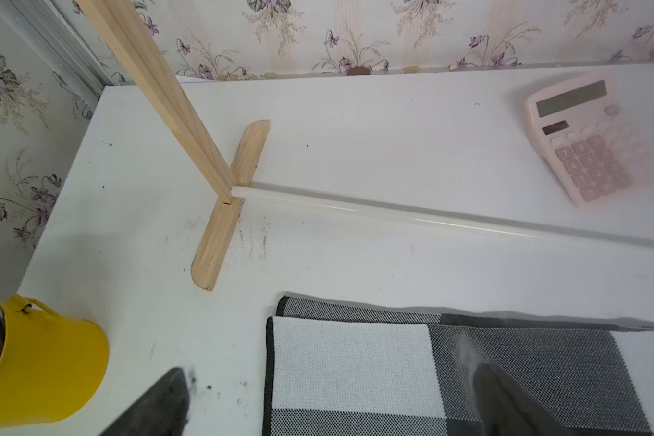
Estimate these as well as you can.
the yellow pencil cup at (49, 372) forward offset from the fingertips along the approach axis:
5 in
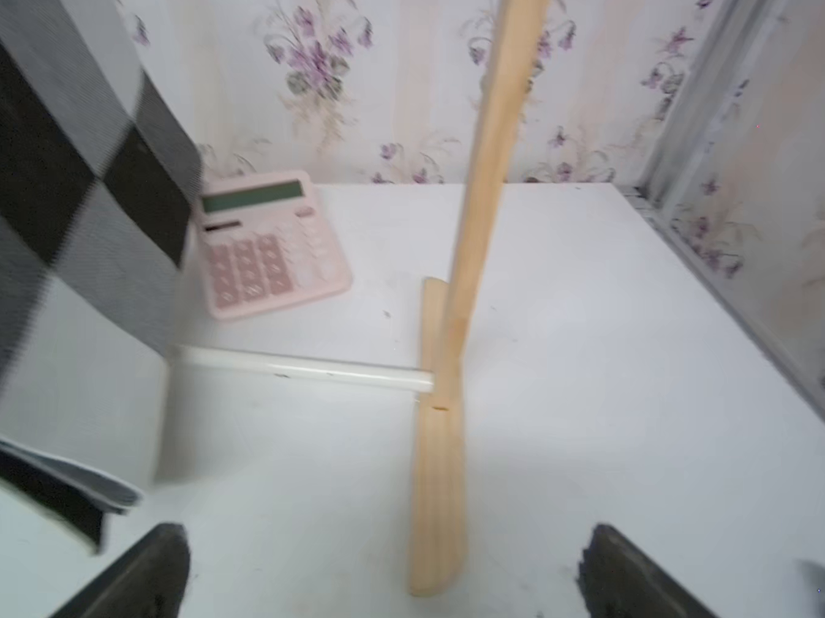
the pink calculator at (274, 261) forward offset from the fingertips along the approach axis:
11 in
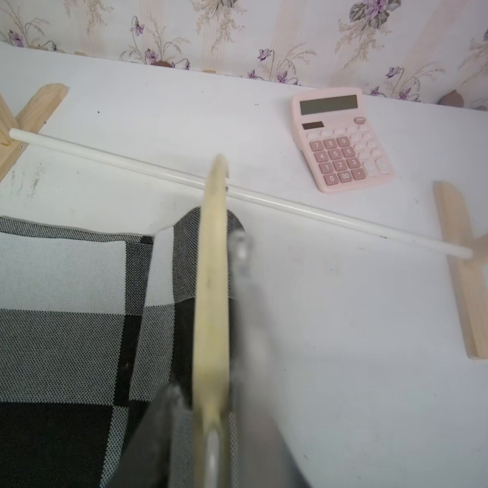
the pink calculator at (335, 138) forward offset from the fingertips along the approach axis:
14 in
